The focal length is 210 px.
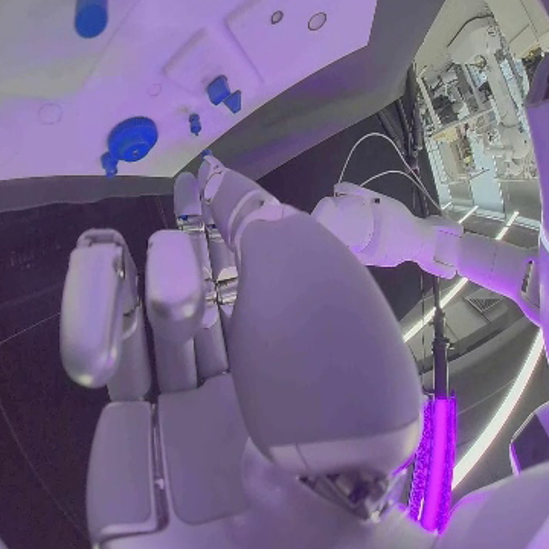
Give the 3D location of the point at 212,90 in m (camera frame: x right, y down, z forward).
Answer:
(-0.064, -0.152, 0.174)

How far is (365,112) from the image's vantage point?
0.523 m

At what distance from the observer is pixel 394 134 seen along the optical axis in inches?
22.92

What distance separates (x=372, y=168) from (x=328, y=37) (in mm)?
542

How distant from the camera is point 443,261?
370mm

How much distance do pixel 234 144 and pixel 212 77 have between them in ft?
0.700

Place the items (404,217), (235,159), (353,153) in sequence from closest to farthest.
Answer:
(404,217)
(235,159)
(353,153)

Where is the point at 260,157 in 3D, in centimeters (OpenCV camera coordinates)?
(-4.0, -26.2, 54.2)

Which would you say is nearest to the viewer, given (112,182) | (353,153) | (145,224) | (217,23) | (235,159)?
(217,23)

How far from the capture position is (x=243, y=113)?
277 mm

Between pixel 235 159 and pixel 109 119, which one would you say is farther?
pixel 235 159

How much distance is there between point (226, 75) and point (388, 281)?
3.466 feet

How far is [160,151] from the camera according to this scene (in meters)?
0.259

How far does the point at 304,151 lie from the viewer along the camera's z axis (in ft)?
2.230

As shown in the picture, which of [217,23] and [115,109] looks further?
[115,109]

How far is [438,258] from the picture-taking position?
37.4cm

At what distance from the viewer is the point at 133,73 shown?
0.116 meters

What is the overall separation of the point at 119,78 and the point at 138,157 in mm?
99

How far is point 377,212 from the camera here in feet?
1.028

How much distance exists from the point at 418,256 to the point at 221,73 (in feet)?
1.429

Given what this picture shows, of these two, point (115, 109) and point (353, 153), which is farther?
point (353, 153)

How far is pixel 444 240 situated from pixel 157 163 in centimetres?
58.3

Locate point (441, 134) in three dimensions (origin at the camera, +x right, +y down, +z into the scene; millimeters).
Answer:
(2502, -1557, 2178)
